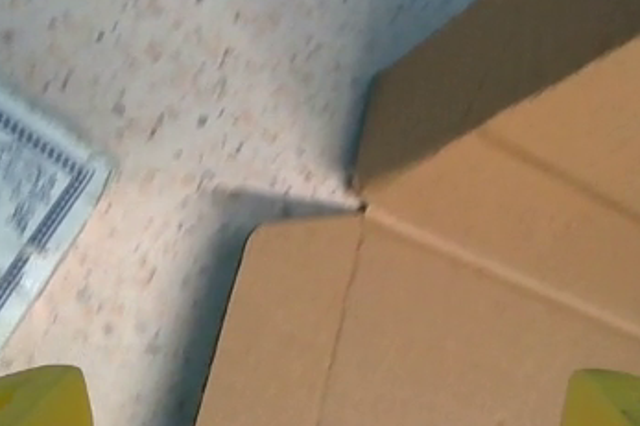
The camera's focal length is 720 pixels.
Input: To tow the box at (500, 401) toward the nearer side edge of the picture, do you pull it right?
Output: yes
Input: To push the box at (500, 401) off the nearer of the photo's left and right edges, which side of it do I poke, right or left?
Output: left
